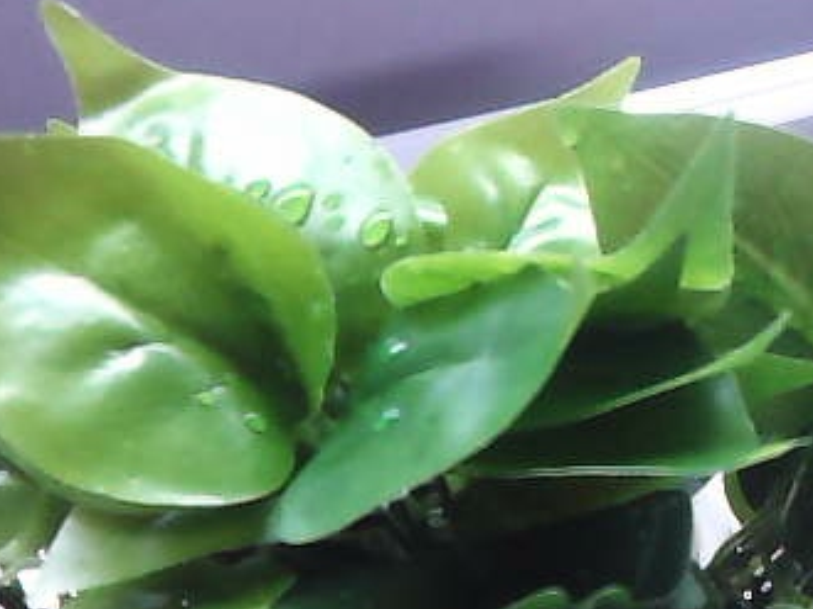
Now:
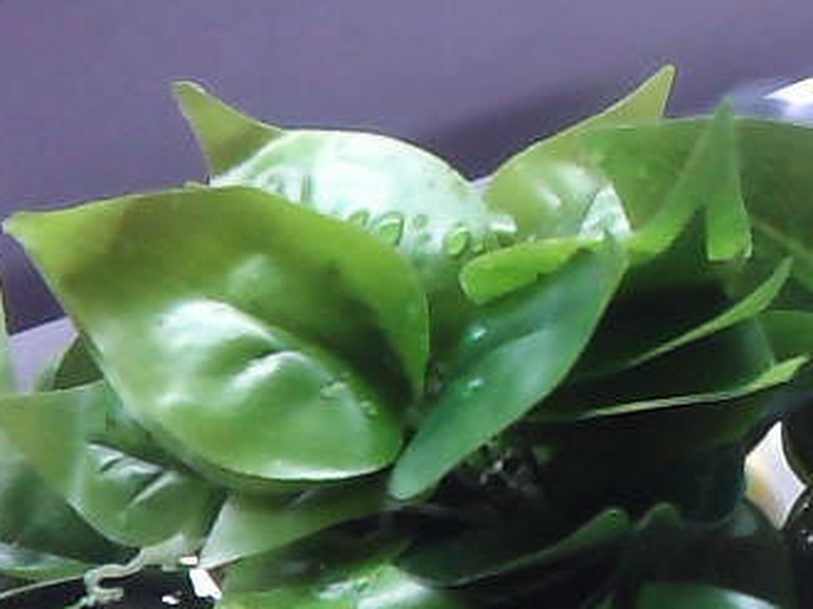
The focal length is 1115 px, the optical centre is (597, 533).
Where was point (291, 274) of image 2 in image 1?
[169, 251]
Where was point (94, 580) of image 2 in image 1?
out of view
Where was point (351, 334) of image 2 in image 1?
[237, 329]
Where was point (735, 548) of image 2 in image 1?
out of view
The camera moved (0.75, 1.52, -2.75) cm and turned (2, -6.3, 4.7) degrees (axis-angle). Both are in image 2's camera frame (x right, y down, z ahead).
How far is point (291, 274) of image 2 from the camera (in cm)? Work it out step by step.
Match in image 1: (169, 251)
Lens distortion: small
With the camera's turn undone = (169, 251) rotated by (-2, 6.3, -4.7) degrees = (288, 331)
Shift in y = 331 - 274 = 57 px
Pixels from centre = 331 - 533 = -202 px
Depth = (focal length · move down - pixels from centre · move ahead) / shift = (1115 · 1.52 - (-202) · (-2.75)) / 57 = (1694.8 - 555.5) / 57 = 1139.3 / 57 = 20.0 cm
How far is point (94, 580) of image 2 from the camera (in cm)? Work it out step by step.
Match in image 1: out of view, so can't triangulate
Estimated depth ≈ 20.9 cm
